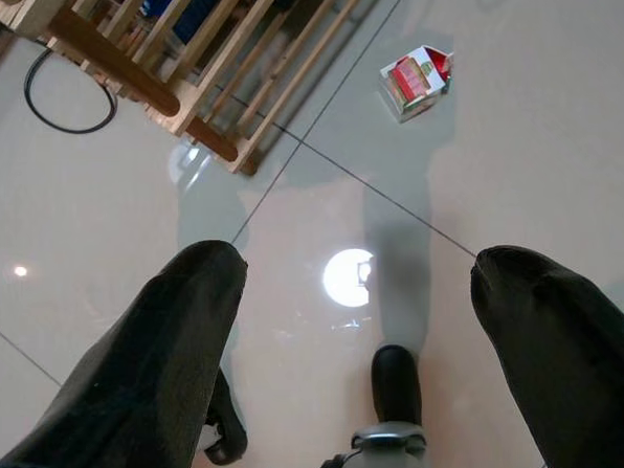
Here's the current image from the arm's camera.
**Which of these two is further from the camera: the point at (47, 36), the point at (172, 209)?**
the point at (172, 209)

**How far away from the viewer does the point at (493, 251) sit?**
approximately 92 mm

**Roughly how far is the point at (493, 251) from the point at (598, 331) in the actual scene?**
approximately 31 mm

**Please report the distance between the lens and the point at (447, 96).**
approximately 667 mm

**Is it more than 50 mm from the camera to the point at (181, 253)? True or false?**
true

